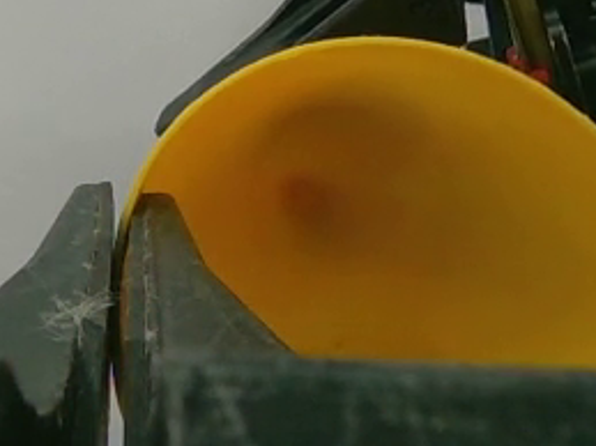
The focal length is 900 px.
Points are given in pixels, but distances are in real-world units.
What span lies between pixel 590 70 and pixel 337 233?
8.0cm

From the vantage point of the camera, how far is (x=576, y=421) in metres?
0.036

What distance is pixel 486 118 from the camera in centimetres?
13.9

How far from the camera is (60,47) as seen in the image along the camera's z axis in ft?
1.722

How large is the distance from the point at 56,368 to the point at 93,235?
0.141ft

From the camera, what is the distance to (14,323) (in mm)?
87

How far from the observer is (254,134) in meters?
0.149

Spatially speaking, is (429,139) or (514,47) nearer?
(429,139)

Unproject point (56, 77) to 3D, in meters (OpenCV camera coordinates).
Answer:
(-0.145, -0.087, 0.526)

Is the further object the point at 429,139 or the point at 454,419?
the point at 429,139

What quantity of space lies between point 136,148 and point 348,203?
40.5 centimetres

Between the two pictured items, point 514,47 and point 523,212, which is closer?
point 523,212

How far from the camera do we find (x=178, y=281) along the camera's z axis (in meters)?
0.102

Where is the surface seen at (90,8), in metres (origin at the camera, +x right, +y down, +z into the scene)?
(-0.125, -0.130, 0.528)

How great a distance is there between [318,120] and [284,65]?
0.061 ft

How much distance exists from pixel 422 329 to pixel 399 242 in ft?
0.050

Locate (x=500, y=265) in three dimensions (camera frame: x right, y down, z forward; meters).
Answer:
(0.031, 0.006, 0.153)

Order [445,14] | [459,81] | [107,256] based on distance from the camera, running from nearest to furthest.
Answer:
[107,256]
[459,81]
[445,14]

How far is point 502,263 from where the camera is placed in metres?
0.152

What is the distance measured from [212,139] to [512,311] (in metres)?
0.054

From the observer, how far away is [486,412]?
3.6 centimetres

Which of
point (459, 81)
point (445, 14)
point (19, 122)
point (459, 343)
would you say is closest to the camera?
point (459, 81)

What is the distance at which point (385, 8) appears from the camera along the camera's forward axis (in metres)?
0.196
